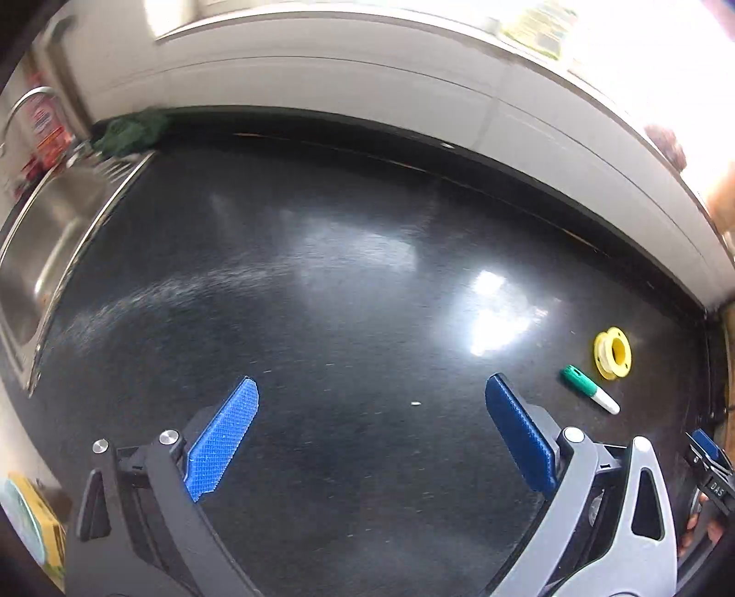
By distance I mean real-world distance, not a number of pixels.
As the crow flies, the spot at pixel (150, 203) to the spot at pixel (330, 475) is 34 centimetres.
Looking at the spot at pixel (232, 372) and the spot at pixel (150, 203), what sits nearer the lens is the spot at pixel (232, 372).
Comparing the spot at pixel (544, 273) with the spot at pixel (330, 475), the object at greater depth is the spot at pixel (544, 273).
The z-distance from the camera to the spot at pixel (400, 289) is 24 centimetres.
Seen from the camera, the spot at pixel (345, 287) lies at a depth of 23 centimetres.
The spot at pixel (345, 395) lies at roughly 20 centimetres from the camera.
